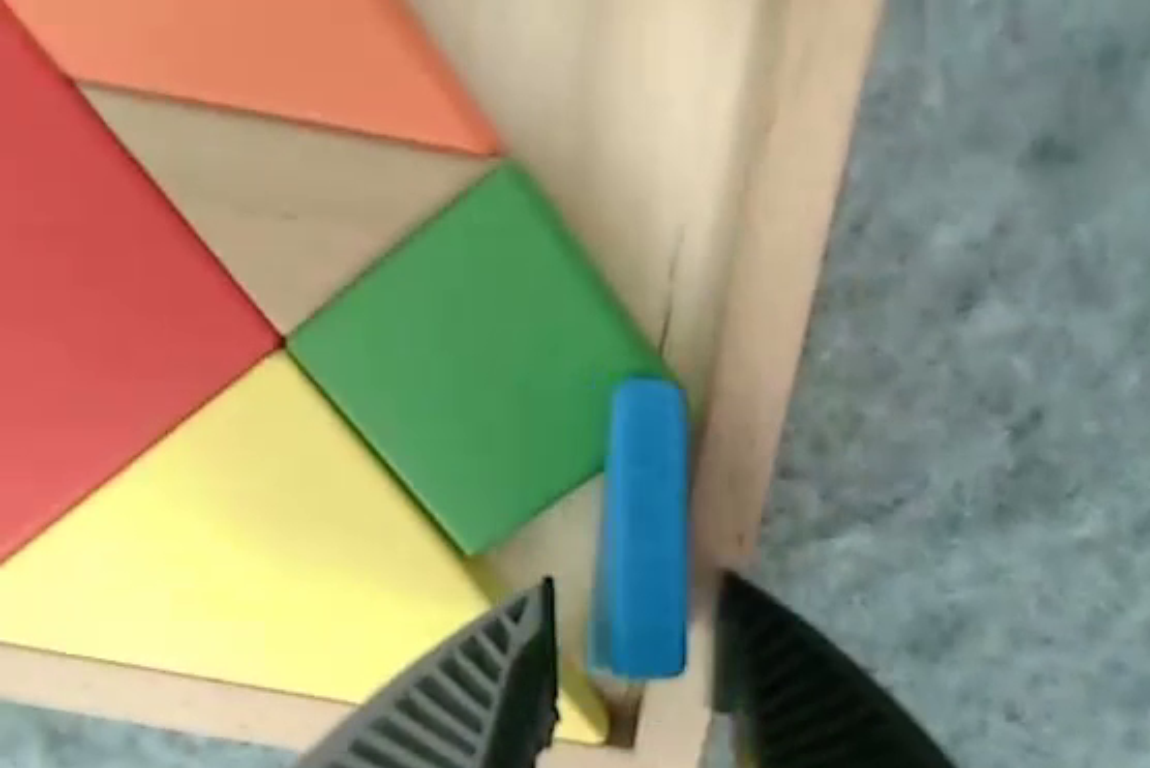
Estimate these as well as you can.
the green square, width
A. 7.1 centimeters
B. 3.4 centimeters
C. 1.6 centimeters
B
